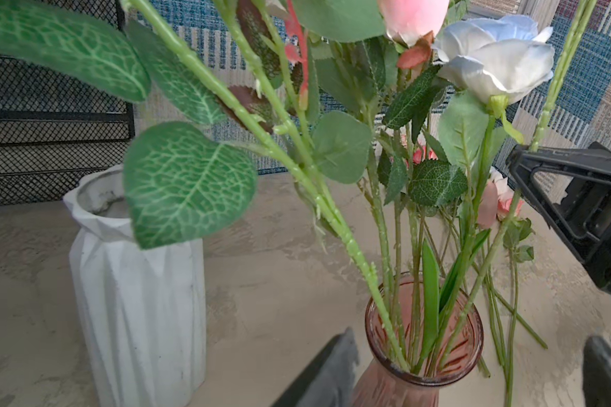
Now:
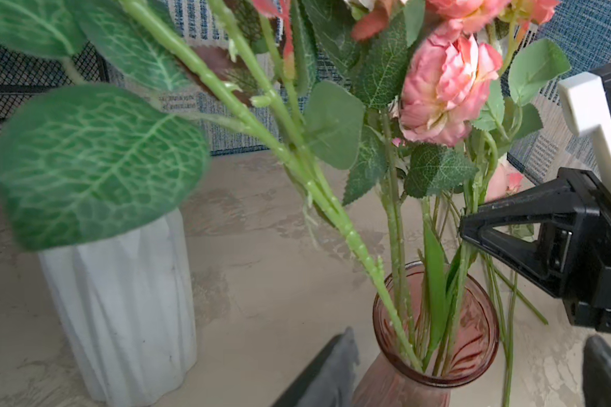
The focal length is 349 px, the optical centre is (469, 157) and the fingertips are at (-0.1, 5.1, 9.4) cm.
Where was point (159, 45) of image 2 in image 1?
[203, 87]
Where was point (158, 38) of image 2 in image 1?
[204, 81]
